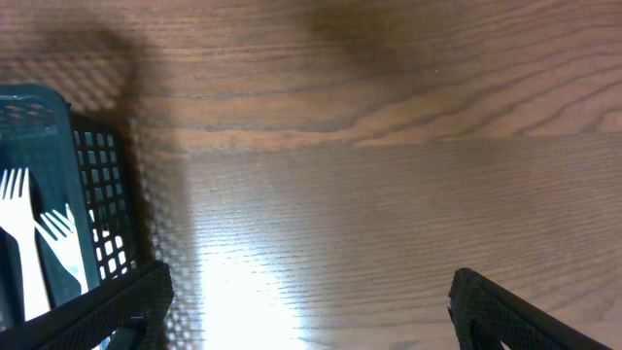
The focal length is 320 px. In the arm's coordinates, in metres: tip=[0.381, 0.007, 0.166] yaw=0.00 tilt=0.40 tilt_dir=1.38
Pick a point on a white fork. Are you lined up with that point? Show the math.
White fork: pixel (16, 210)
Going straight down, the gripper lands at: (292, 207)
Error right in the image ≈ -0.216 m
Error up in the image ≈ 0.001 m
Image right, in the arm's axes = (cos(yaw), sin(yaw)) = (cos(0.00), sin(0.00)) = (1.000, 0.000)
Image up, in the arm's axes = (-sin(yaw), cos(yaw)) = (0.000, 1.000)
Move = error right × image right + error up × image up = -0.216 × (1.000, 0.000) + 0.001 × (0.000, 1.000) = (-0.216, 0.001) m
New position = tip + move = (0.381, 0.007) + (-0.216, 0.001) = (0.165, 0.008) m
Distance to move = √((-0.216)² + 0.001²) = 0.216 m
Lined up (within 0.02 m)? 0.216 ≥ 0.02, so no
